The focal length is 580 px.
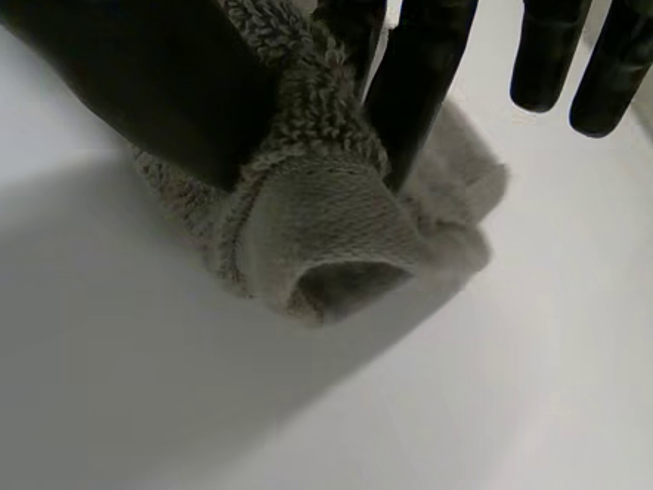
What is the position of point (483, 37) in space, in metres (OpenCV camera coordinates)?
(0.113, -0.149, 0.415)

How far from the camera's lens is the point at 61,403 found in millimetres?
159

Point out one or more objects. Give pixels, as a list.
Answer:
- towel (325,230)

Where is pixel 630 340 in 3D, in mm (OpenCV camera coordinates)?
(200, 63, 368)

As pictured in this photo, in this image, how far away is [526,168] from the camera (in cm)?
36.6

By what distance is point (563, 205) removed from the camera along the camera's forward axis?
1.236 ft

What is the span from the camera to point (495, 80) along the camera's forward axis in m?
0.397

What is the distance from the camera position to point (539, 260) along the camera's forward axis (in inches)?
13.06

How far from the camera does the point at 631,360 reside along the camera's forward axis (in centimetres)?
36.0

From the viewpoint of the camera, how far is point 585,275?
360mm

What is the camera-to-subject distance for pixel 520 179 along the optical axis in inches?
14.00
